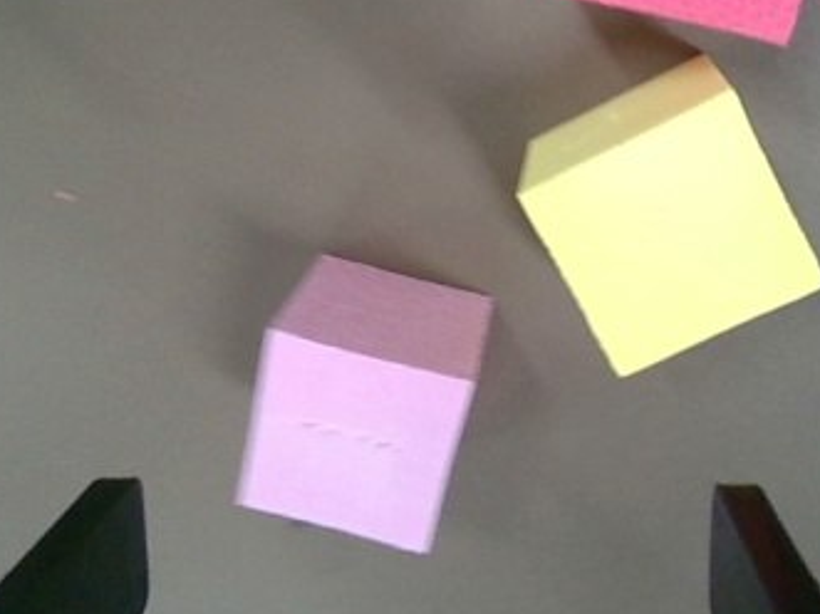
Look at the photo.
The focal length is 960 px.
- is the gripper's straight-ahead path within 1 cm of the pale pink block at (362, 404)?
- Nope.
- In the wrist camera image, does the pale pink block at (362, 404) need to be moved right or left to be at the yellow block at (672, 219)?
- Right.
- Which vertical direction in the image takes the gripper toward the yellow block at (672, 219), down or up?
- Up.
